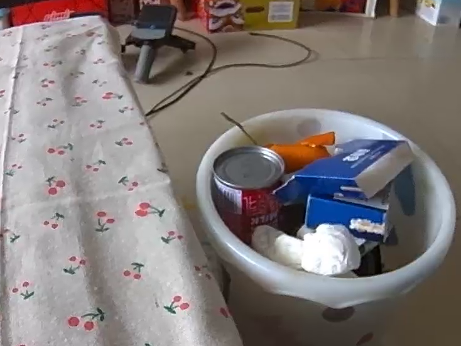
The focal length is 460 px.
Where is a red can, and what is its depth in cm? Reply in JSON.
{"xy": [247, 173], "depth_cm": 32.1}
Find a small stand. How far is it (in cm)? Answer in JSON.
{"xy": [152, 29], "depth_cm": 100.0}
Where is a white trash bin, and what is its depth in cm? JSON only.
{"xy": [309, 329], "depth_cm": 30.6}
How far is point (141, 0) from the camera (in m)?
1.27
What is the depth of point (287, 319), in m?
0.30
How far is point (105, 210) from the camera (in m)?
0.29
